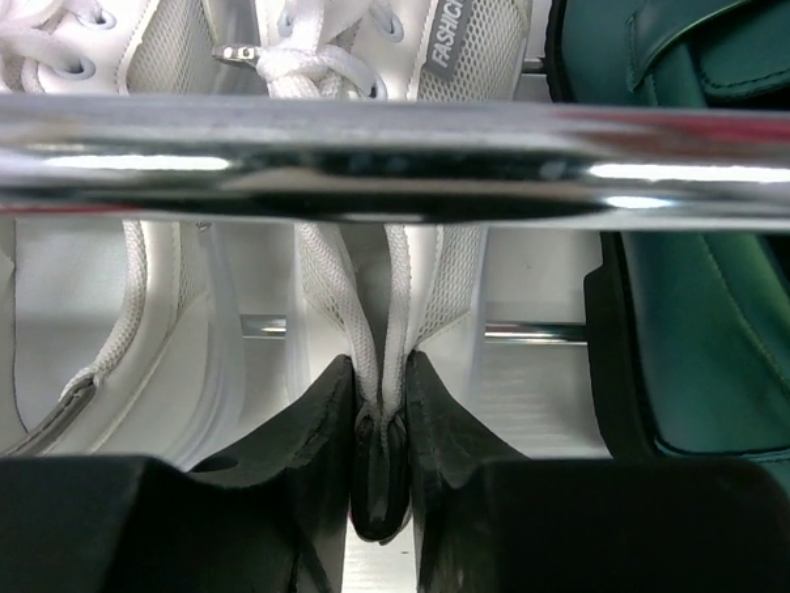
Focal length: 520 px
> If a sensor reports each object's distance from the lens in meters, which reading would be lower, the silver rod at (140, 157) or the white sneaker at (152, 283)?
A) the white sneaker
B) the silver rod
B)
> Relative to the white sneaker at (152, 283), is the camera's pointing error a leftward one?
A) yes
B) no
B)
> With pixel x growing to the right, is the white sneaker at (152, 283)'s x-coordinate smaller or larger than the gripper's in the camera image?
A) smaller
B) larger
A)
> Advising a photographer using on-camera flash on two matching objects: which risks being underexposed, the silver rod at (140, 157) or the white sneaker at (152, 283)?
A) the silver rod
B) the white sneaker
B)
